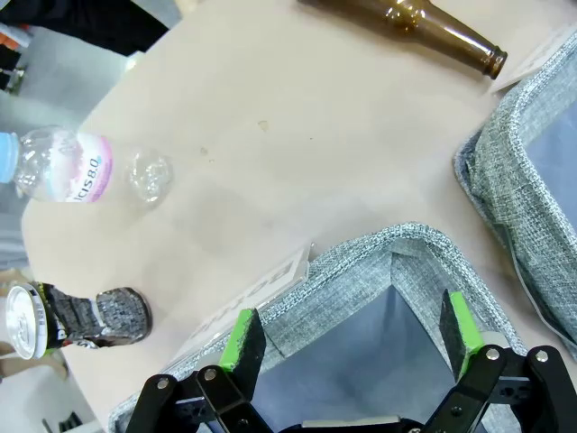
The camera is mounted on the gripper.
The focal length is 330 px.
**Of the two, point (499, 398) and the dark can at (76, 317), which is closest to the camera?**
Point (499, 398)

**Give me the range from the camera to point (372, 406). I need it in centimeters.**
21.8 cm

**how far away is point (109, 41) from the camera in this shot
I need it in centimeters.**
104.2 cm

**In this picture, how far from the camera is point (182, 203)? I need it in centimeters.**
28.8 cm

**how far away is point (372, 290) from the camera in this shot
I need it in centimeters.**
22.6 cm

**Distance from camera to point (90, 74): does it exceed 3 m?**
No

